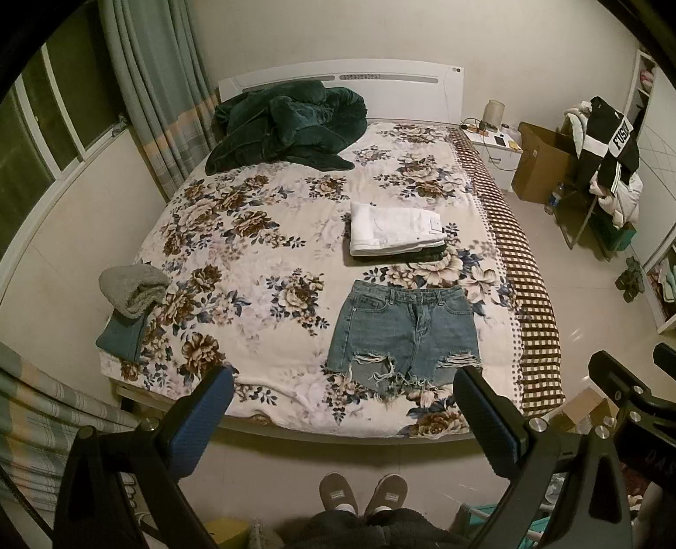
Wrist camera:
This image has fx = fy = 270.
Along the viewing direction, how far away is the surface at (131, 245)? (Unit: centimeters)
roughly 120.6 cm

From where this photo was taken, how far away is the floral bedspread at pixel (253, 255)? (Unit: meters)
roughly 0.956 m

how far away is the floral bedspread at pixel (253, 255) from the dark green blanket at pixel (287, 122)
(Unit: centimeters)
roughly 78.2 cm

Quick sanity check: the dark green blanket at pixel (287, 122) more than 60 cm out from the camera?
yes

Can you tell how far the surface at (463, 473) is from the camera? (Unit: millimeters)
roughly 797 mm

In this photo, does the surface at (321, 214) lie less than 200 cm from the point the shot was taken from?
yes

